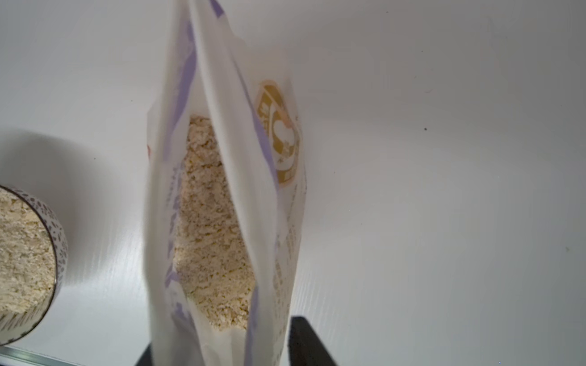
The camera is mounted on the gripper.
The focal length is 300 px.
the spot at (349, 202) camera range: 27.9 cm
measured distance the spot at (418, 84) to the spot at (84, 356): 37.6 cm
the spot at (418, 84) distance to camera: 27.9 cm
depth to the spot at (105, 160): 23.9 cm
